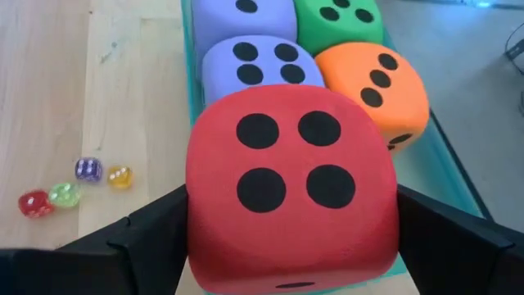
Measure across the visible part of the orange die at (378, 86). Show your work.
True size ≈ 8.6 cm
Edge pixels: (338, 45), (423, 131)
Apparent size = √((423 - 338)² + (131 - 45)²) = 121 px
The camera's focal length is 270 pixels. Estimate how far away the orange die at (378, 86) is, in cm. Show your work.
Distance from the camera = focal length · true size / apparent size = 270 · 8.6 / 121 = 19.2 cm
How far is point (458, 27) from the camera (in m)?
1.934
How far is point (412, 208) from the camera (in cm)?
8.5
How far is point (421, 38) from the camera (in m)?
1.768
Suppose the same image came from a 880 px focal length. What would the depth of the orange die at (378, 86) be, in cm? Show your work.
Distance from the camera = focal length · true size / apparent size = 880 · 8.6 / 121 = 62.5 cm
